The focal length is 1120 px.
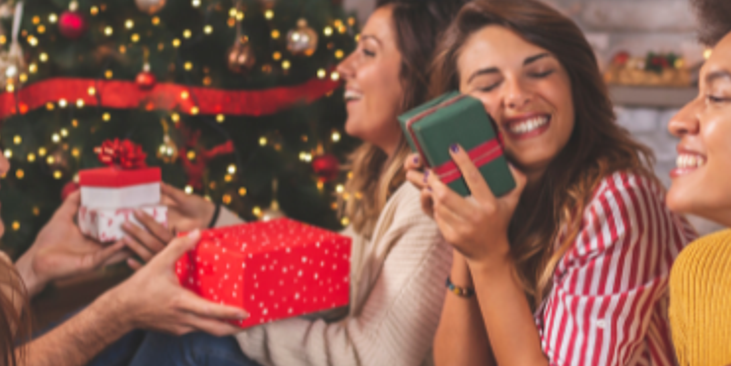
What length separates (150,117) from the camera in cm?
326

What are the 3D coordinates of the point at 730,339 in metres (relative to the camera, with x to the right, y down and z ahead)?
(0.43, 0.19, 1.32)

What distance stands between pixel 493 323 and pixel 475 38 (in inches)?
18.6

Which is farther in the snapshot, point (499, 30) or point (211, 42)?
point (211, 42)

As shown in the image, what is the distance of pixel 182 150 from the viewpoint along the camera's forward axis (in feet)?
11.0

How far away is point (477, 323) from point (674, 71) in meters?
2.00

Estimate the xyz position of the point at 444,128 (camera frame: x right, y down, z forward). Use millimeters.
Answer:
(105, -72, 1498)

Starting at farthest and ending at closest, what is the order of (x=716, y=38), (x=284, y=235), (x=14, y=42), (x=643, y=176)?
(x=14, y=42), (x=284, y=235), (x=643, y=176), (x=716, y=38)

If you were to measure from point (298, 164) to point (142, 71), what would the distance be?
21.0 inches

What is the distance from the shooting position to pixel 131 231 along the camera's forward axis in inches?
86.2

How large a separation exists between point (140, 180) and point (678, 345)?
1.15 m

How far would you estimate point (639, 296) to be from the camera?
1.53 metres

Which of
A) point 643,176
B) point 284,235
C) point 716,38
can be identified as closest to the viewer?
point 716,38

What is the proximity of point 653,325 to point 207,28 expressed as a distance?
6.67ft

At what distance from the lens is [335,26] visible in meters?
3.31

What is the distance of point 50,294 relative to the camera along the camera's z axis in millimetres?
3535

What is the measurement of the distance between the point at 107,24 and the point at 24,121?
1.23 feet

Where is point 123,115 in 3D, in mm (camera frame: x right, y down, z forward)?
(-719, -201, 3309)

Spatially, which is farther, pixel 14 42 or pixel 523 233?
pixel 14 42

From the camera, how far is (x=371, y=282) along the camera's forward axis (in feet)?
6.57

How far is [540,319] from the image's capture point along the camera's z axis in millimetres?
1623

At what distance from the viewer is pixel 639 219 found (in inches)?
61.9
